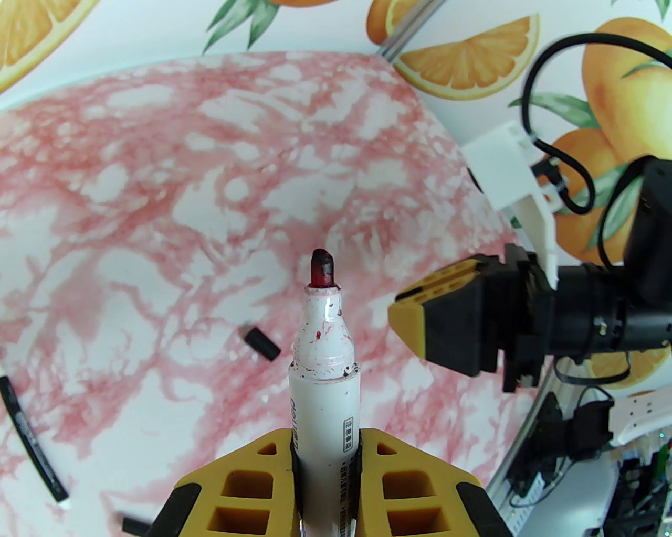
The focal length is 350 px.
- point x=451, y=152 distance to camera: 0.609 m
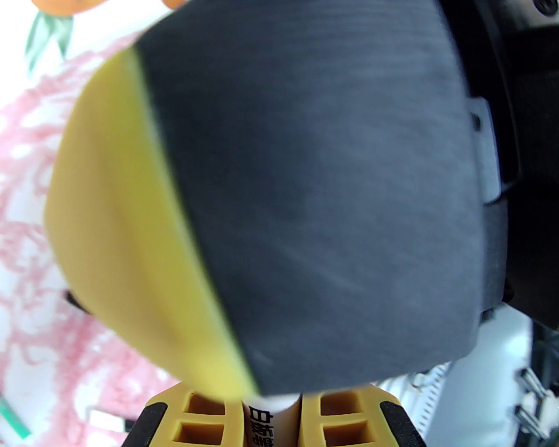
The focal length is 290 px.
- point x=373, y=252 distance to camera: 0.027 m
